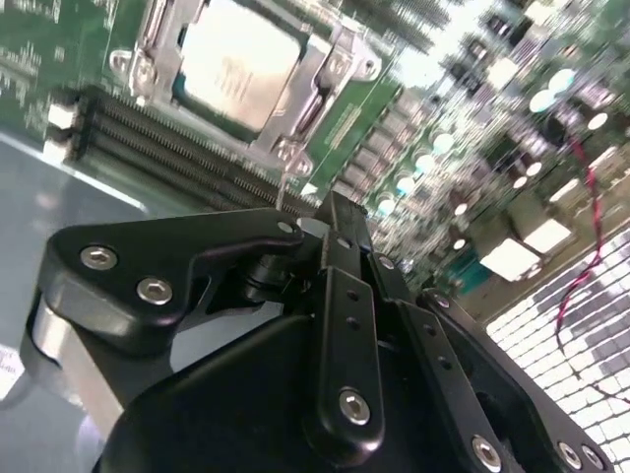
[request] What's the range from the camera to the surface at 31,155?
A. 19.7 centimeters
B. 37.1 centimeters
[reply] A
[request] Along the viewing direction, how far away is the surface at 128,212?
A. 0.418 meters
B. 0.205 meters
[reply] B
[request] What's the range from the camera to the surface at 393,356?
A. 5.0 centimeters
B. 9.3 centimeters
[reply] B
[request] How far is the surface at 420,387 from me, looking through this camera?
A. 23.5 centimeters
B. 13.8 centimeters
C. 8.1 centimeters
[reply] C
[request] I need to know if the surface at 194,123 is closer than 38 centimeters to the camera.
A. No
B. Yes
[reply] B
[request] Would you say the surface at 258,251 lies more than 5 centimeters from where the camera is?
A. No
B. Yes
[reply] B
